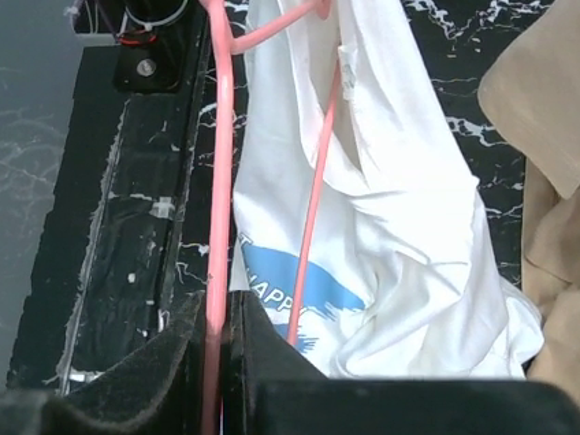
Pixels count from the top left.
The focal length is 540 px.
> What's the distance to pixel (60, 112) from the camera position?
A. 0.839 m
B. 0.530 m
B
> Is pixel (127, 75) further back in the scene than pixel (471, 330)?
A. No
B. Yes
B
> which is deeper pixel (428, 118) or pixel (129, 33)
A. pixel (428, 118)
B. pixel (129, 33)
B
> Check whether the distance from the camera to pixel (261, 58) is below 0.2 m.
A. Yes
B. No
B
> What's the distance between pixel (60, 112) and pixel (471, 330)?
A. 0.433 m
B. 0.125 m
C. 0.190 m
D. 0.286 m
A
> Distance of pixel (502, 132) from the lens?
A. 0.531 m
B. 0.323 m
B
